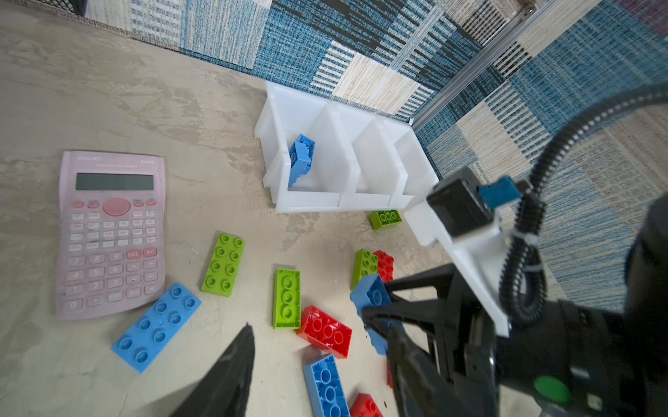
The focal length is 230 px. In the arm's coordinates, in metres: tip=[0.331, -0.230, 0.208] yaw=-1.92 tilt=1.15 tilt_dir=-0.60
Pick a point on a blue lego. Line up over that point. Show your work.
Blue lego: pixel (140, 345)
Where the gripper would land: (219, 362)
Offset right in the image ~ -0.069 m
Offset up in the image ~ 0.009 m
Image right, in the arm's axes = (cos(yaw), sin(yaw)) = (cos(-1.92), sin(-1.92)) = (-0.342, -0.940)
Image up, in the arm's axes = (-sin(yaw), cos(yaw)) = (0.940, -0.342)
Move = offset right * image right + offset up * image up = -0.069 * (-0.342, -0.940) + 0.009 * (0.940, -0.342) = (0.032, 0.062) m
New position = tip + move = (0.331, -0.230) + (0.032, 0.062) = (0.363, -0.168) m
Length of the move = sqrt(0.032**2 + 0.062**2) = 0.070 m
Lined up before the move (within 0.02 m)? 0.070 >= 0.02, so no
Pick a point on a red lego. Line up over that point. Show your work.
Red lego: pixel (323, 330)
Where the gripper would land: (219, 362)
Offset right in the image ~ 0.107 m
Offset up in the image ~ 0.030 m
Image right, in the arm's axes = (cos(yaw), sin(yaw)) = (cos(-1.92), sin(-1.92)) = (-0.342, -0.940)
Image up, in the arm's axes = (-sin(yaw), cos(yaw)) = (0.940, -0.342)
Move = offset right * image right + offset up * image up = 0.107 * (-0.342, -0.940) + 0.030 * (0.940, -0.342) = (-0.008, -0.111) m
New position = tip + move = (0.331, -0.230) + (-0.008, -0.111) = (0.323, -0.341) m
Length of the move = sqrt((-0.008)**2 + (-0.111)**2) = 0.111 m
Lined up before the move (within 0.02 m)? 0.111 >= 0.02, so no
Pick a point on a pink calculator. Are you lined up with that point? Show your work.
Pink calculator: pixel (110, 277)
Where the gripper would land: (219, 362)
Offset right in the image ~ -0.111 m
Offset up in the image ~ 0.057 m
Image right, in the arm's axes = (cos(yaw), sin(yaw)) = (cos(-1.92), sin(-1.92)) = (-0.342, -0.940)
Image up, in the arm's axes = (-sin(yaw), cos(yaw)) = (0.940, -0.342)
Move = offset right * image right + offset up * image up = -0.111 * (-0.342, -0.940) + 0.057 * (0.940, -0.342) = (0.092, 0.085) m
New position = tip + move = (0.331, -0.230) + (0.092, 0.085) = (0.423, -0.145) m
Length of the move = sqrt(0.092**2 + 0.085**2) = 0.125 m
Lined up (within 0.02 m)? 0.125 >= 0.02, so no
